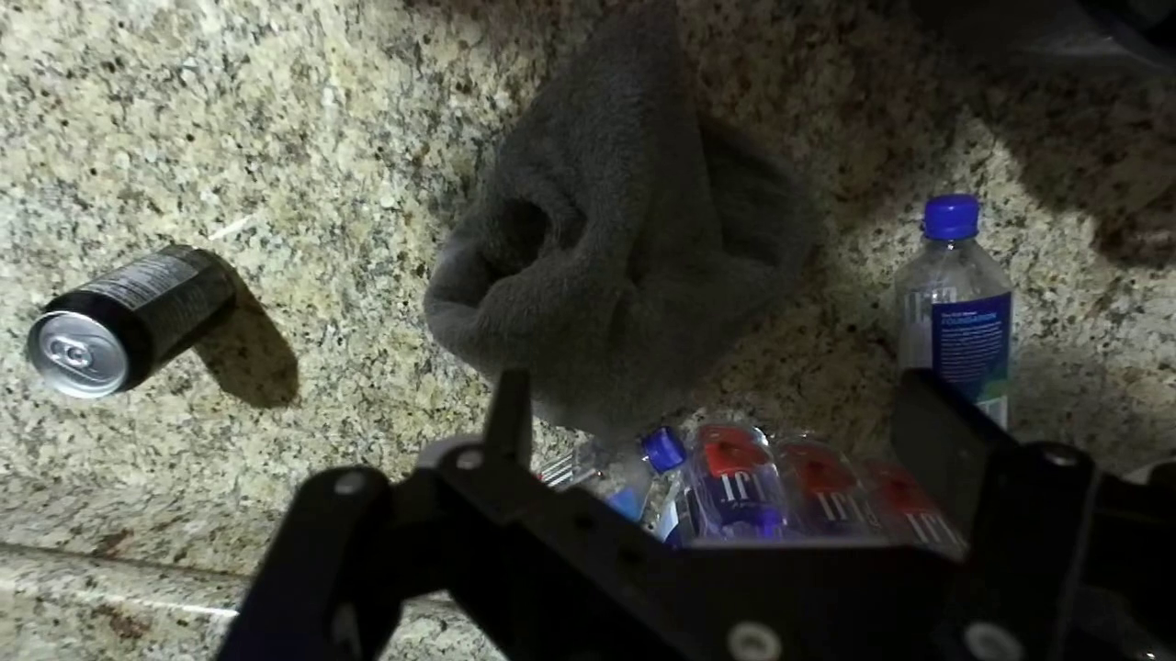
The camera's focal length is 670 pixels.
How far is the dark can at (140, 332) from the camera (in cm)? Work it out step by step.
Real size ≈ 6.4 cm
Opposite edges: (111, 272), (158, 369)
Size in pixels = √((158 − 111)² + (369 − 272)²) = 108 px
Depth = focal length × real size / size in pixels = 670 × 6.4 / 108 = 39.7 cm
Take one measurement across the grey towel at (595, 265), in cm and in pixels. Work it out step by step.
Real size ≈ 22.5 cm
Opposite edges: (490, 380), (725, 123)
Size in pixels = √((725 − 490)² + (380 − 123)²) = 348 px
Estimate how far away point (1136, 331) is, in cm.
49.7
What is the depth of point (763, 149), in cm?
44.6
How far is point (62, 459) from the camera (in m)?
0.553
